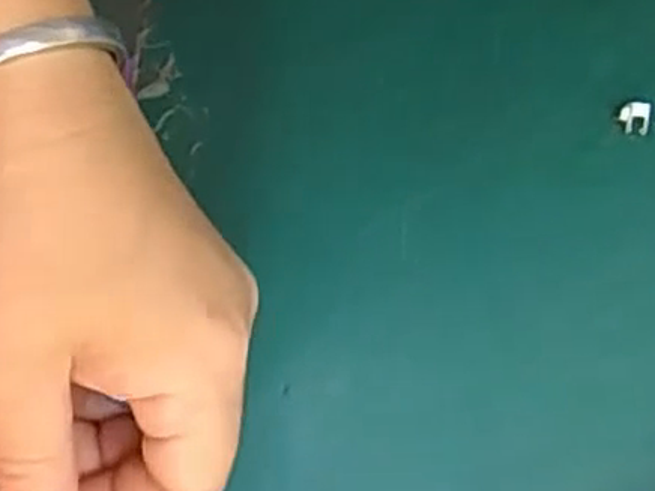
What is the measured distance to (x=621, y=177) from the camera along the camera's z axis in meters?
0.292

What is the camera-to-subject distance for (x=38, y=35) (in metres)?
0.202

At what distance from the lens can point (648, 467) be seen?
0.282 meters

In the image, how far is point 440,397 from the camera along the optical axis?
277mm

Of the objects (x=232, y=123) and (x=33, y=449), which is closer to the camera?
(x=33, y=449)

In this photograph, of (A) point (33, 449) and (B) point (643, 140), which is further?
(B) point (643, 140)

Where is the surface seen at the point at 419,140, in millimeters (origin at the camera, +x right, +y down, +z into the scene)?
(28, -32, 287)

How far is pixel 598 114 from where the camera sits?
29.3 cm

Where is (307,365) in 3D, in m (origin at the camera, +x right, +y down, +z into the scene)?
(-0.006, 0.034, 0.277)

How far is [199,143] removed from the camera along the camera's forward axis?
0.946 ft

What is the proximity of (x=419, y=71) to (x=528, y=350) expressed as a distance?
89mm

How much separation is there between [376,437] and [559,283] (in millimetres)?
70

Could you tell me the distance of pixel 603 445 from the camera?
11.05 inches

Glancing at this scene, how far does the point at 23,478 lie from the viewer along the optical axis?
21.9cm

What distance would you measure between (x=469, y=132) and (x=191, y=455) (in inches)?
5.11

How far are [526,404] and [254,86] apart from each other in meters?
0.124

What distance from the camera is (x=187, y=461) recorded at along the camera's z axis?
0.218 meters

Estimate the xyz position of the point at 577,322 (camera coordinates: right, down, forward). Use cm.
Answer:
(7.3, 2.2, 28.4)

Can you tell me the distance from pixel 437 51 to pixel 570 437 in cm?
11.9

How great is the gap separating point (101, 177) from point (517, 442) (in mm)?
145

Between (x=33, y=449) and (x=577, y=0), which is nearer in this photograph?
(x=33, y=449)
